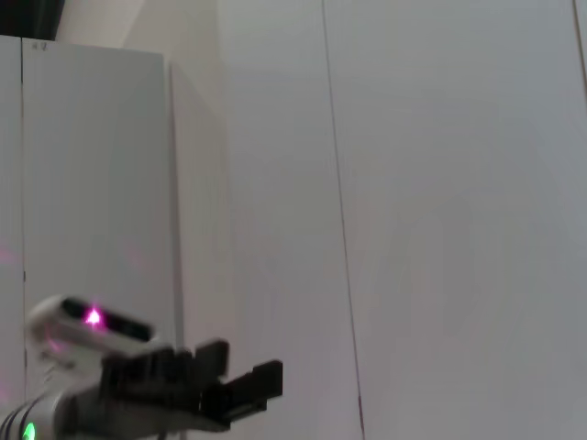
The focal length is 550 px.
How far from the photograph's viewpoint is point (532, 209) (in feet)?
1.698

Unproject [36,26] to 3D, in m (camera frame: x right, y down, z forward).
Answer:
(-1.422, -1.063, 3.027)

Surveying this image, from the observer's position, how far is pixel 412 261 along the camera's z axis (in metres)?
0.654

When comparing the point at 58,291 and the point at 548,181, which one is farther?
the point at 58,291

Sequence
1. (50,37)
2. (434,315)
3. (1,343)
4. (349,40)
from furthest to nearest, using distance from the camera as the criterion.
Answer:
(50,37) → (1,343) → (349,40) → (434,315)

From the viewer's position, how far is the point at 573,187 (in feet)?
1.586

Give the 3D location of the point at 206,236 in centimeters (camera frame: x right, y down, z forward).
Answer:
(-20.9, 3.1, 125.5)

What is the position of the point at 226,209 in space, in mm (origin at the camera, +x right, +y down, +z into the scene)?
(-153, -27, 1155)

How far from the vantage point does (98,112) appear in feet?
4.611

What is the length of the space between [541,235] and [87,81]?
4.025 ft

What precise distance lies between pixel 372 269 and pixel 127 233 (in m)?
0.857

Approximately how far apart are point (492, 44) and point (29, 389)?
4.003ft

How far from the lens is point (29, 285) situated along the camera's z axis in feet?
4.272

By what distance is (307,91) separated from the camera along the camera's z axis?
835 mm

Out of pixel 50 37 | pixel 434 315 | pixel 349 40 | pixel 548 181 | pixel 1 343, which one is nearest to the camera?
pixel 548 181

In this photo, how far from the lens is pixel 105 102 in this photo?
55.72 inches

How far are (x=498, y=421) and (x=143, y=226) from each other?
1.055m

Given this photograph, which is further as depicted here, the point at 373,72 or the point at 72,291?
the point at 72,291

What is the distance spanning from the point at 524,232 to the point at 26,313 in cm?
115.6

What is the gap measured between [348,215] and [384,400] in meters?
0.242

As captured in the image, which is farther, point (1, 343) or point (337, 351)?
point (1, 343)

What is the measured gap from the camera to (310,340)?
850mm

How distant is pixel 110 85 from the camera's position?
4.674 ft
